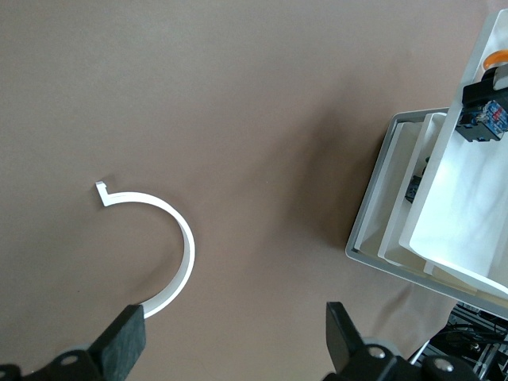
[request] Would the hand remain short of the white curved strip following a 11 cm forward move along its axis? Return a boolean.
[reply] True
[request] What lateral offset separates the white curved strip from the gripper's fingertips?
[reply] Left 12.1 cm.
